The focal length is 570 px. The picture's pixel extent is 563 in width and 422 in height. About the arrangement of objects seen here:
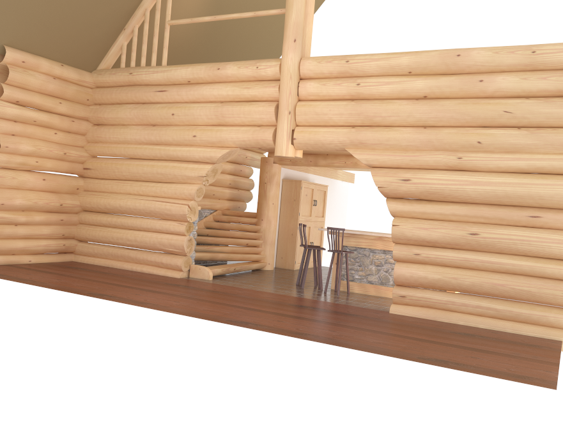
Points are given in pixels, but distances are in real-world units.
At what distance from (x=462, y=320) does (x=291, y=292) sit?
3.36 metres

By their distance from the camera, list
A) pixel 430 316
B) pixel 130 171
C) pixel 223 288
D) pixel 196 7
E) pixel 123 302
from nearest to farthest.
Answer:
1. pixel 123 302
2. pixel 430 316
3. pixel 223 288
4. pixel 130 171
5. pixel 196 7

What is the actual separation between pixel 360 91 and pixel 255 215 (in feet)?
18.6

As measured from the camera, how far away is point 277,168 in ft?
48.1

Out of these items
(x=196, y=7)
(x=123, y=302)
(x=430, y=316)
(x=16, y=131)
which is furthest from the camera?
(x=196, y=7)

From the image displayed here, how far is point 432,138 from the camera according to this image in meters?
9.43

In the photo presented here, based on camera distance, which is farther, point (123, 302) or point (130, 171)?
point (130, 171)

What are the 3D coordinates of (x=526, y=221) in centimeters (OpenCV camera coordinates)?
(380, 16, 883)

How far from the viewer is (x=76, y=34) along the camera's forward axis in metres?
12.1

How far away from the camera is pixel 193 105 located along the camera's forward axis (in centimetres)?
1175

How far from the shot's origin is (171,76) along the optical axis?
12.1 meters

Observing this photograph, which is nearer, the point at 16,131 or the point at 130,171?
the point at 16,131

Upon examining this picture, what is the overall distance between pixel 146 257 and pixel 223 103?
3.68 m

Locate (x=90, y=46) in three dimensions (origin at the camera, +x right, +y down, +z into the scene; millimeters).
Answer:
(-4258, -3659, 12585)

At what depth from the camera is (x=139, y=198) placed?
40.3ft

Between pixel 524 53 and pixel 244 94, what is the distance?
5102mm

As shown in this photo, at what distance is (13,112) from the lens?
1130 cm

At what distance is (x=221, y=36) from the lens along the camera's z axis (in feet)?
50.0

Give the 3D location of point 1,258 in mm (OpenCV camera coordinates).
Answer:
(-5686, 974, 11458)

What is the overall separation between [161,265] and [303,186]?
4.87 m

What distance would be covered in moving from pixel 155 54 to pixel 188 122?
1.93m

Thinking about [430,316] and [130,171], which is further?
[130,171]

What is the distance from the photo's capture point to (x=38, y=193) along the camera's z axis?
476 inches
